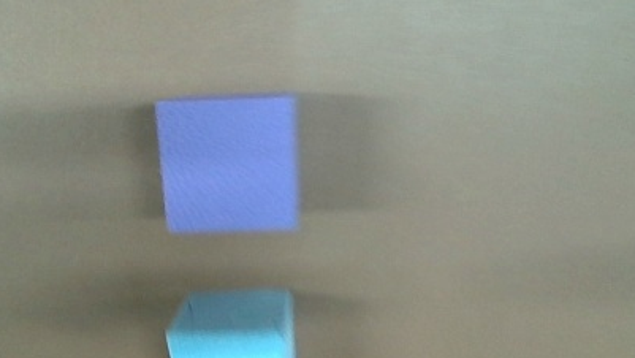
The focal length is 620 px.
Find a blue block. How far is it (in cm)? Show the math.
Position in the image: (227, 149)
Endpoints: (226, 96), (230, 232)
Span in the image = √((230 − 226)² + (232 − 96)²) = 136 px
Actual span ≈ 6.3 cm
Distance from the camera = focal length × actual span / span in the image = 620 × 6.3 / 136 = 28.7 cm
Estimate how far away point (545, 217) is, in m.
0.34
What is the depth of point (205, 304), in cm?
34.4
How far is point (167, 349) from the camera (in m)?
0.37
